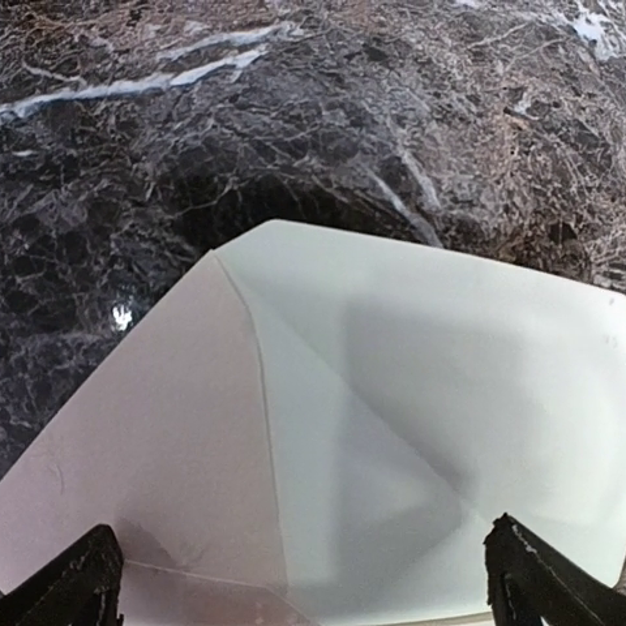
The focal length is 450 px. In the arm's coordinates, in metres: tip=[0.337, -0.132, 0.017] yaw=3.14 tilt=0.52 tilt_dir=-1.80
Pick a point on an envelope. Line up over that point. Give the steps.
Envelope: pixel (301, 446)
Spot straight below the gripper: (302, 541)
Error right in the image ≈ 0.000 m
Error up in the image ≈ 0.025 m
Image right, in the arm's axes = (cos(yaw), sin(yaw)) = (cos(3.14), sin(3.14)) = (-1.000, 0.002)
Image up, in the arm's axes = (-sin(yaw), cos(yaw)) = (-0.002, -1.000)
Move = error right × image right + error up × image up = 0.000 × (-1.000, 0.002) + 0.025 × (-0.002, -1.000) = (0.000, -0.025) m
Goal = tip + move = (0.337, -0.132) + (0.000, -0.025) = (0.337, -0.157) m
Distance to move = √(0.000² + (-0.025)²) = 0.025 m
Lined up already (within 0.02 m)? 0.025 ≥ 0.02, so no
